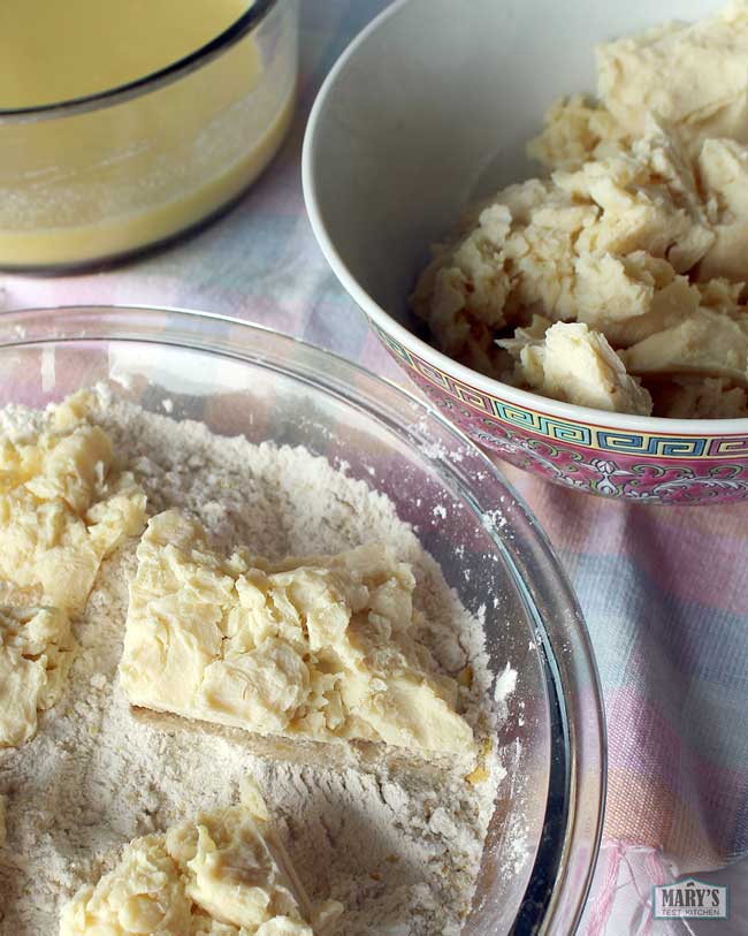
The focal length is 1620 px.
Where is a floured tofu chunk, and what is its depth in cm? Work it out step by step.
Pixel: (282, 645)
Endpoints: (130, 600), (455, 693)
Span in the image = sqrt((455 - 130)^2 + (693 - 600)^2) = 338 px
Physical span: about 8.8 cm
Depth = focal length * physical span / span in the image = 1620 * 8.8 / 338 = 42.2 cm
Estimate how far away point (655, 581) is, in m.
0.474
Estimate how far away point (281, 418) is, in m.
0.498
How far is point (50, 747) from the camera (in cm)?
42.6
